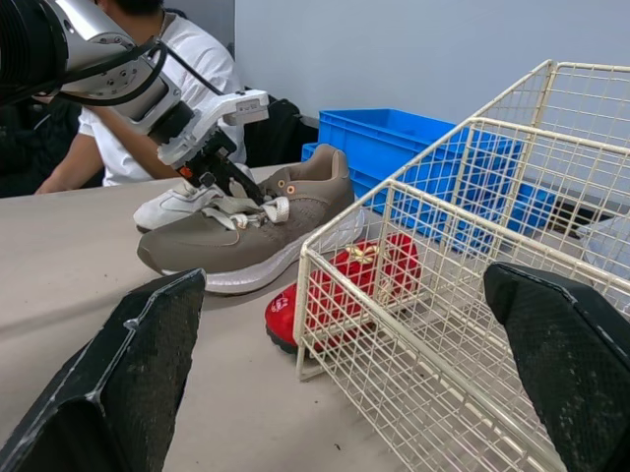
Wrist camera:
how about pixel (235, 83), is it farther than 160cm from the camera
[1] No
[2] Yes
1
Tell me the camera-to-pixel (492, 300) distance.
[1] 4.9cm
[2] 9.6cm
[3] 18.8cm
2
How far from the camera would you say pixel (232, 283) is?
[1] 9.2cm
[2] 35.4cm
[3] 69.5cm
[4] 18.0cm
2
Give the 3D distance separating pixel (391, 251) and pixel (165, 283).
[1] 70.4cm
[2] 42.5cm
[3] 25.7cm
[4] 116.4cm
3
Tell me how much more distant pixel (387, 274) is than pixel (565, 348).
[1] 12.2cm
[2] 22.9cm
2
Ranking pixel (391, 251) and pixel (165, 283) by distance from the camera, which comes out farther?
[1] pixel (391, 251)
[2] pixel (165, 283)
1
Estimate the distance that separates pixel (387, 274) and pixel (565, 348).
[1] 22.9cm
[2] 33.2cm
1
